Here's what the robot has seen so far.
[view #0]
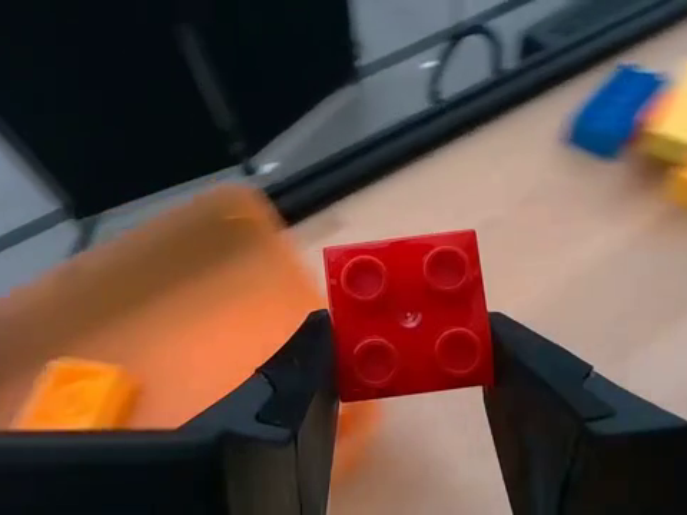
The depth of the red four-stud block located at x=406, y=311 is 3.6 inches.
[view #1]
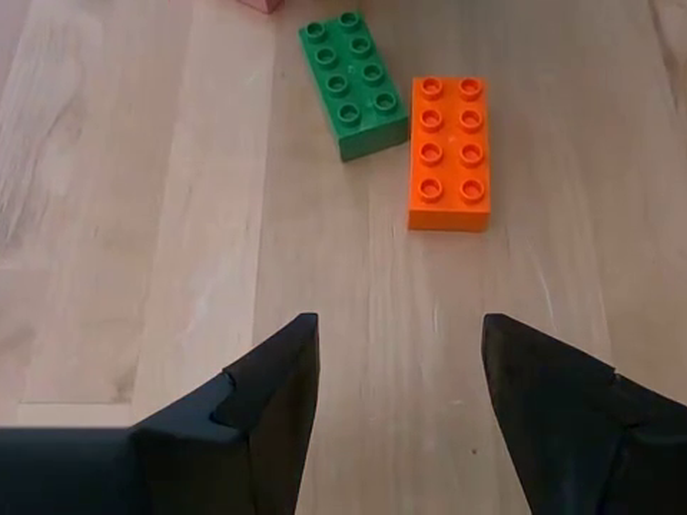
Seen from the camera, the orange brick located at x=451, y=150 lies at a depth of 7.4 inches.
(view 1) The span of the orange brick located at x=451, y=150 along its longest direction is 2.6 inches.
